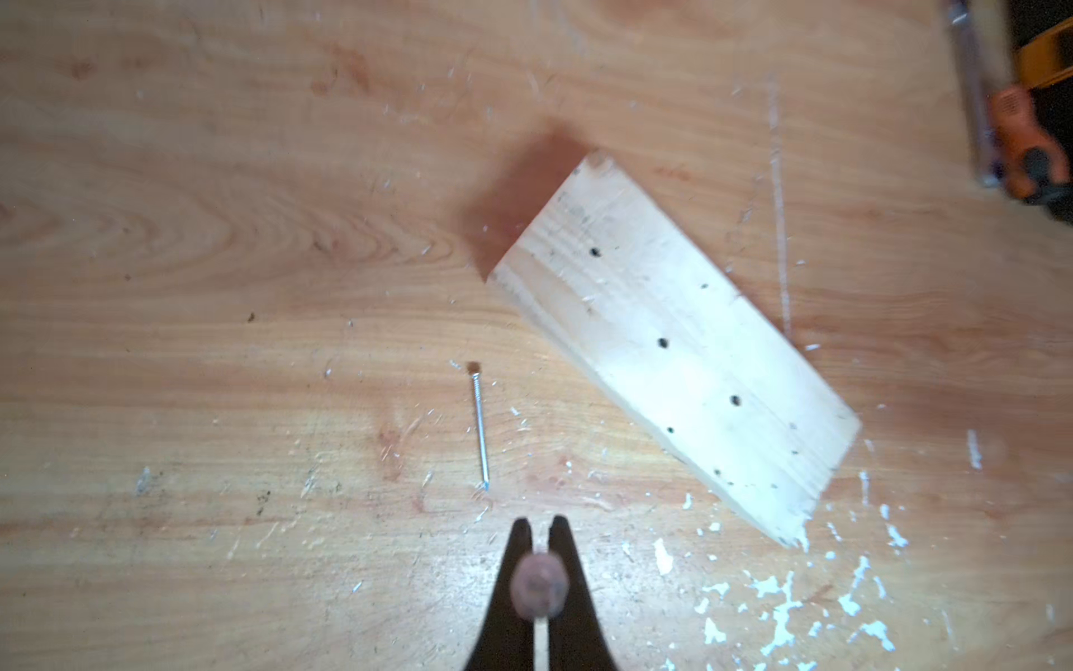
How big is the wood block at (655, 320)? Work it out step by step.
Physical size ≈ 20.1 cm
Opposite edges: (541, 212), (828, 483)
Size in pixels = √((828 − 541)² + (483 − 212)²) = 395 px
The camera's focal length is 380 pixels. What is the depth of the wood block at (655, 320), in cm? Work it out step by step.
Distance from the camera = focal length × physical size / size in pixels = 380 × 20.1 / 395 = 19.3 cm
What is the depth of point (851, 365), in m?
0.258
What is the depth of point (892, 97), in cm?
27.5
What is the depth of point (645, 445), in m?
0.223
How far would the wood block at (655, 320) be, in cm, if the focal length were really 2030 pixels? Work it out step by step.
Distance from the camera = focal length × physical size / size in pixels = 2030 × 20.1 / 395 = 103.3 cm
